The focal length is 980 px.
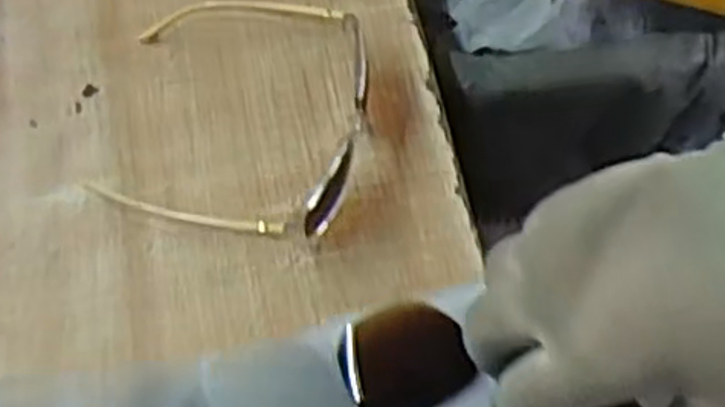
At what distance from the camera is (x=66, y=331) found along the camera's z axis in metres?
0.52

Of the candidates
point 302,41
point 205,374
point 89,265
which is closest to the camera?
point 205,374

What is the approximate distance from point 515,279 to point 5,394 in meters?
0.20

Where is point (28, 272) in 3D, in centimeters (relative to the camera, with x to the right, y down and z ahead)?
(-18.5, 3.8, 54.2)

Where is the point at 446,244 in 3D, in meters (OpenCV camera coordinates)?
(0.046, 0.023, 0.542)

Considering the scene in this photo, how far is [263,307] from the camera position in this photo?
52.4 cm

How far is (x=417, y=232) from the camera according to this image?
0.55m

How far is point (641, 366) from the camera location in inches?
12.85

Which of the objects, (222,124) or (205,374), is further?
(222,124)

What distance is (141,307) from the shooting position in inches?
20.85

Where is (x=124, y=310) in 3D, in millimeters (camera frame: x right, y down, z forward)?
(-128, 58, 528)

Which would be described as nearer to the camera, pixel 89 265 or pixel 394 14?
pixel 89 265

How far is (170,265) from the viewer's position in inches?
21.22

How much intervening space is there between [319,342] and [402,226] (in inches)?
5.66

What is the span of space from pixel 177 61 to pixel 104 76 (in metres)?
0.04

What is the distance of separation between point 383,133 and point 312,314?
12.0 centimetres

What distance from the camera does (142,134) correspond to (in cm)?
57.3

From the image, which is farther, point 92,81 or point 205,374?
point 92,81

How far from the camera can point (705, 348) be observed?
0.32m

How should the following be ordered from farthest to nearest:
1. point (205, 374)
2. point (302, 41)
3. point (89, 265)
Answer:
point (302, 41), point (89, 265), point (205, 374)

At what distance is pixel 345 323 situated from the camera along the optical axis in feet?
1.38

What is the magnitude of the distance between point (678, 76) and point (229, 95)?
0.965 feet

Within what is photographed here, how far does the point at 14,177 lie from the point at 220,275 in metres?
0.14
